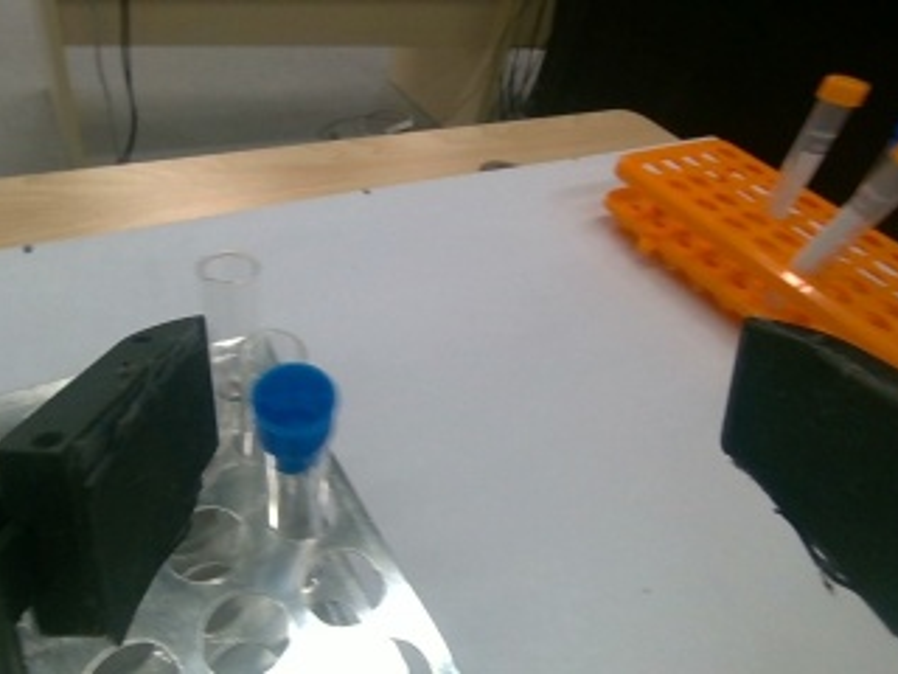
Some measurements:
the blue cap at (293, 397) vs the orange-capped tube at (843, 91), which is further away the orange-capped tube
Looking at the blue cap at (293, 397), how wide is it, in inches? 0.5 inches
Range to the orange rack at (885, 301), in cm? 33.3 centimeters
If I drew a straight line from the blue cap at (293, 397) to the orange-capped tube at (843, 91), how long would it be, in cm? 37.2 centimeters
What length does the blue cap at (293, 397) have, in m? 0.021 meters
